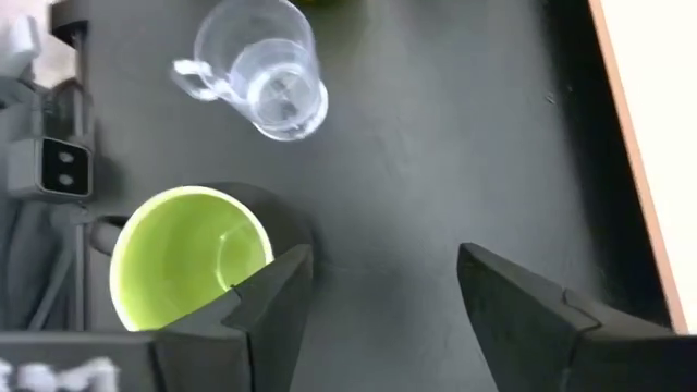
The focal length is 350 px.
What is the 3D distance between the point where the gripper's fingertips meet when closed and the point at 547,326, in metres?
0.053

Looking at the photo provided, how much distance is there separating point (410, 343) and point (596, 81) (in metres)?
0.253

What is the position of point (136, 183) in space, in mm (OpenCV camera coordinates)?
(-182, -12, 298)

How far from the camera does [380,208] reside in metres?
0.279

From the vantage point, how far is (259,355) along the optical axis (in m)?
0.062

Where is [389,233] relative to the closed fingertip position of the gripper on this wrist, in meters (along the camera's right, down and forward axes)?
(0.020, 0.010, 0.166)

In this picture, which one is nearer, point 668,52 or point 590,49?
point 668,52

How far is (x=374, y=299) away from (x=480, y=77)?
19.9cm

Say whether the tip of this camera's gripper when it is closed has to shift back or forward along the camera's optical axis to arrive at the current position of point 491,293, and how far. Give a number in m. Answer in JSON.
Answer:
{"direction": "back", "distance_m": 0.027}

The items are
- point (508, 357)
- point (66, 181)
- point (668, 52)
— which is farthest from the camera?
point (66, 181)

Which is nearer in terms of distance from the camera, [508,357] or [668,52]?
[508,357]

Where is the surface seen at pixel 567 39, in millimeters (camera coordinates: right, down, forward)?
(179, -129, 286)

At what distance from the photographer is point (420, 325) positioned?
0.261 m

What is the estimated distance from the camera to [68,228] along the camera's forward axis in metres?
0.307

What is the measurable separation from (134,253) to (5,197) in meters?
0.235

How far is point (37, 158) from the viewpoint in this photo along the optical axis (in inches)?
10.12

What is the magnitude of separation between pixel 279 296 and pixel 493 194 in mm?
238

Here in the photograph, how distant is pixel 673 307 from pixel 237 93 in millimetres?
308

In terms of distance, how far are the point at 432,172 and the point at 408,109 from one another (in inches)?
2.22

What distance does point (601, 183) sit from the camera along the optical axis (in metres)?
0.265

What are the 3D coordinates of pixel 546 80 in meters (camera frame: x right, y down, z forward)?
(0.159, -0.095, 0.283)

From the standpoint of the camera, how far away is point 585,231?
26.1cm

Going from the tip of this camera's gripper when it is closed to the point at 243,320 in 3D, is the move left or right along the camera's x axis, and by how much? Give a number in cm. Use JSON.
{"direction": "left", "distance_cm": 2.9}

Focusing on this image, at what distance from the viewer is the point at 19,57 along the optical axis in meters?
0.333

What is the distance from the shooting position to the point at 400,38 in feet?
0.982

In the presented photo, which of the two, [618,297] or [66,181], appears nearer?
[618,297]

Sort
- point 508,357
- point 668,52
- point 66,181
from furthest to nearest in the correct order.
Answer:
point 66,181 → point 668,52 → point 508,357
